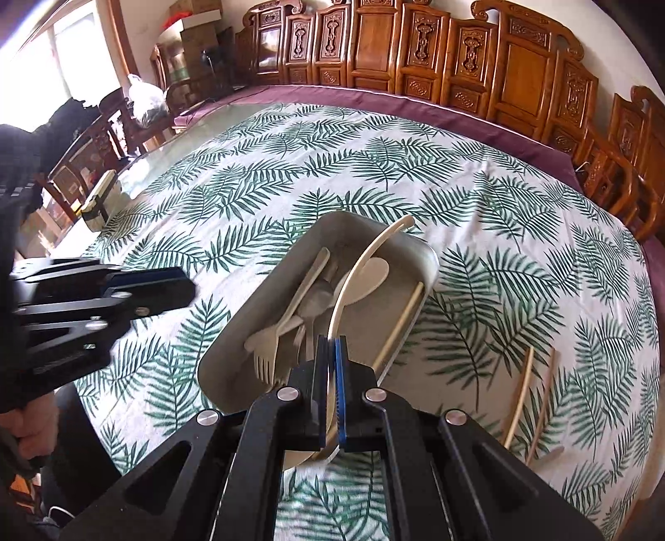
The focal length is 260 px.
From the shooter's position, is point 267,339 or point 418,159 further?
point 418,159

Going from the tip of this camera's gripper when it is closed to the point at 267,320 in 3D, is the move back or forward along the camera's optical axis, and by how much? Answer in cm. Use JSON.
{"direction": "forward", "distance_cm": 10.3}

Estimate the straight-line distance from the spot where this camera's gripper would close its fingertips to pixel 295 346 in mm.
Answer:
100

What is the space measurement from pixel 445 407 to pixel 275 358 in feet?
0.513

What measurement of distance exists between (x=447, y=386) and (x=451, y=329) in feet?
0.184

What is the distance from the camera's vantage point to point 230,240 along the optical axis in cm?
31.3

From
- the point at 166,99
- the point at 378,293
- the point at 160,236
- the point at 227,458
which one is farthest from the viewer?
the point at 166,99

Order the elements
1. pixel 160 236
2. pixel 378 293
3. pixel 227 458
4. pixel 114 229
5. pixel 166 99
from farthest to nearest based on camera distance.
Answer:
pixel 166 99, pixel 114 229, pixel 160 236, pixel 378 293, pixel 227 458

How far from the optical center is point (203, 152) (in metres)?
0.489

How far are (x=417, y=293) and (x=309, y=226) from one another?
0.156 metres

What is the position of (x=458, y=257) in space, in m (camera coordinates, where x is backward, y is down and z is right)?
(-0.269, -0.027, 0.147)

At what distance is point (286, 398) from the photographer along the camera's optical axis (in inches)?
3.00

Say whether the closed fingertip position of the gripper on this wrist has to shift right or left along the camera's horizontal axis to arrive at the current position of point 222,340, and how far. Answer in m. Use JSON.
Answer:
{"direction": "left", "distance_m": 0.087}

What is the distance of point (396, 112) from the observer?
2.561 feet

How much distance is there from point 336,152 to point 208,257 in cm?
28.1

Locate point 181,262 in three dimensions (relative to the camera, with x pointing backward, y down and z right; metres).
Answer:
(-0.302, -0.025, -0.200)

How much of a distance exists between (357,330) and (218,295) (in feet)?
0.516

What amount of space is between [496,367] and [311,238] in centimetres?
22.0

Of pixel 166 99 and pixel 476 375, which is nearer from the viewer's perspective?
pixel 476 375

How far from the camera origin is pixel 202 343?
0.779ft

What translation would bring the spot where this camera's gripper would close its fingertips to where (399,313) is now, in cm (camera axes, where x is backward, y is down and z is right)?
(-10.8, -0.5, 6.4)

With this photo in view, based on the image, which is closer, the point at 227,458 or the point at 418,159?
the point at 227,458

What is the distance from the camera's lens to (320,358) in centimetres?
10.2

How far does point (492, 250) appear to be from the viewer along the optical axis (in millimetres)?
272

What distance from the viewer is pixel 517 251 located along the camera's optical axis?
26.8 cm

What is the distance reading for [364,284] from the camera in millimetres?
240

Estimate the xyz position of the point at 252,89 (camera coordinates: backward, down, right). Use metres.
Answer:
(-1.193, -1.169, -0.479)
